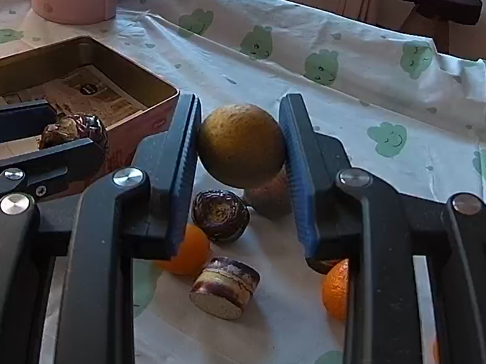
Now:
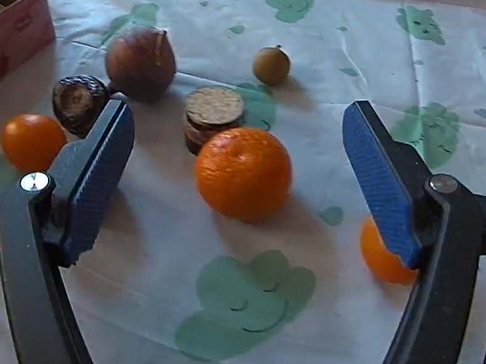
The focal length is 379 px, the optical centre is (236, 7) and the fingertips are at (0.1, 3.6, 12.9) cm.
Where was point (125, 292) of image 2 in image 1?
out of view
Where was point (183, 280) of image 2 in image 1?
out of view
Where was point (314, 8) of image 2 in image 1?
[407, 145]
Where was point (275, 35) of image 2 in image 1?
[375, 168]
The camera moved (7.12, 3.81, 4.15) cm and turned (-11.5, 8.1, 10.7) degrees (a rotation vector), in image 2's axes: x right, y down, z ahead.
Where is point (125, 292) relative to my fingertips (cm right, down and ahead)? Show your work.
Same point in image 1: out of view, so can't triangulate
Depth by eye ~ 12.5 cm
Right of the camera ~ -4.8 cm
Down from the camera ~ 12.5 cm
Offset = (right, down, depth) - fingertips = (-4.8, 12.5, 12.5) - (0.1, 3.6, 12.9) = (-4.9, 8.9, -0.4) cm
Is that point where the fingertips would close? no
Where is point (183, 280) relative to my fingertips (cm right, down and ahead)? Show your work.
Same point in image 1: out of view, so can't triangulate
Depth by eye ~ 13.4 cm
Right of the camera ~ -2.4 cm
Down from the camera ~ 12.1 cm
Offset = (right, down, depth) - fingertips = (-2.4, 12.1, 13.4) - (0.1, 3.6, 12.9) = (-2.5, 8.5, 0.5) cm
Is that point where the fingertips would close? no
